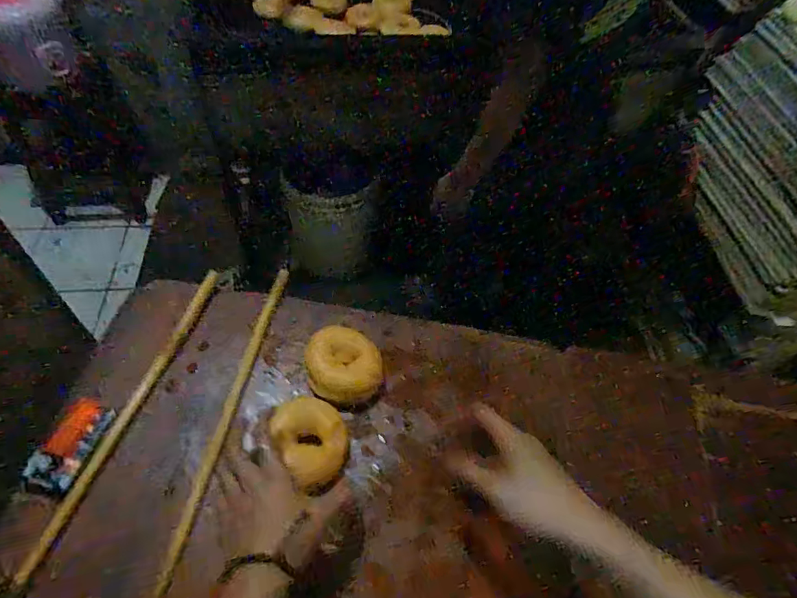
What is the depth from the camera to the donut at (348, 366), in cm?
59.8
